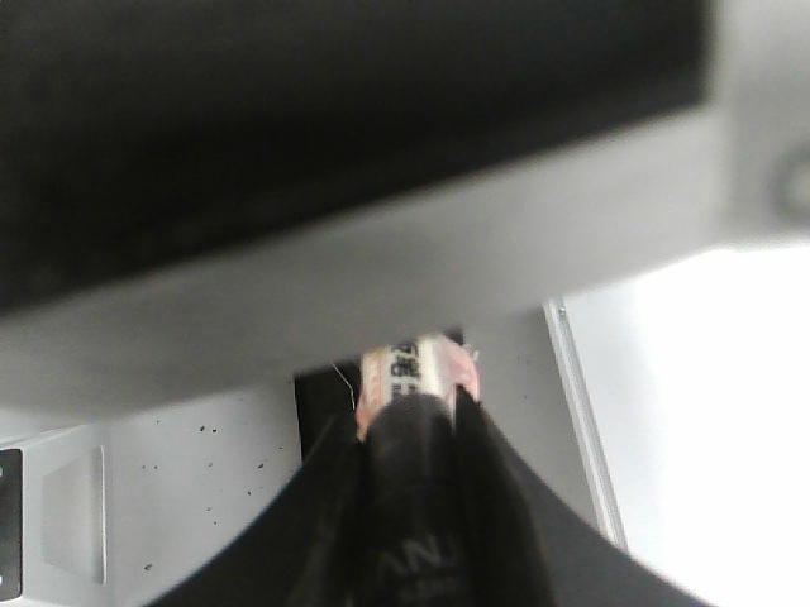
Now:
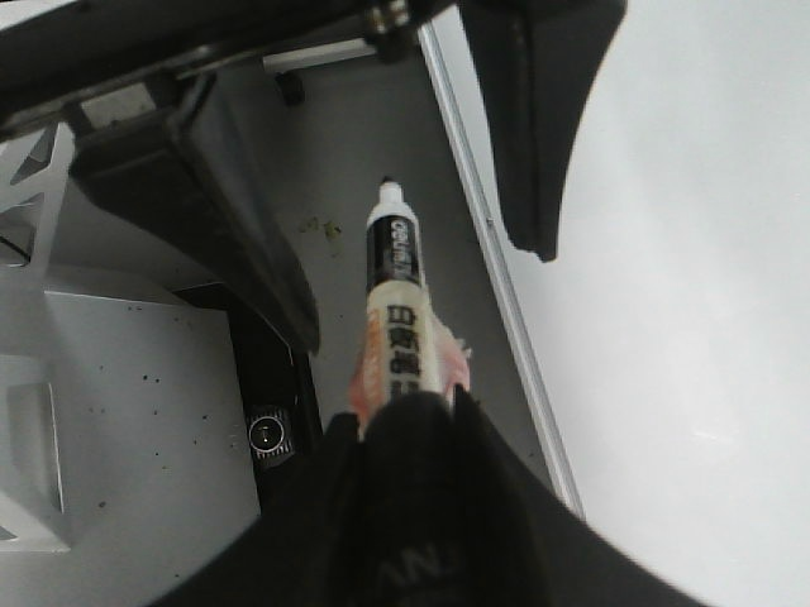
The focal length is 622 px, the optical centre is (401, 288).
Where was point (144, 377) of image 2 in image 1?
[201, 428]
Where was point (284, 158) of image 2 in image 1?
hidden
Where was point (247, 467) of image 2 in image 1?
hidden
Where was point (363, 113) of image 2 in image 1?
hidden
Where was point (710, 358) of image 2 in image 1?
out of view
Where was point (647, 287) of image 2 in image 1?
[742, 424]
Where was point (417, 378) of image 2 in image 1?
moved
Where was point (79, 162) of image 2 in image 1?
moved
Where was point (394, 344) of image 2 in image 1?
moved
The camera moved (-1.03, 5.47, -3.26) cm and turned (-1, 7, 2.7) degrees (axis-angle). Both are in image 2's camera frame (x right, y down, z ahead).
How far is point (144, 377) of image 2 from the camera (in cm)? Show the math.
Match in image 1: (201, 428)
Lens distortion: small
Corrected for the turn = (201, 428) rotated by (1, -7, -2.7) degrees = (121, 435)
Shift in y = 435 - 377 = 58 px
Pixels from centre = 435 - 288 = 147 px
Depth = (focal length * move down - pixels from centre * move ahead) / shift = (622 * 5.47 - 147 * (-3.26)) / 58 = (3402.34 - (-479.22)) / 58 = 3881.56 / 58 = 66.9 cm
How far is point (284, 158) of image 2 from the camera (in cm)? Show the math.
Match in image 1: hidden, so can't triangulate
Depth: about 123.4 cm
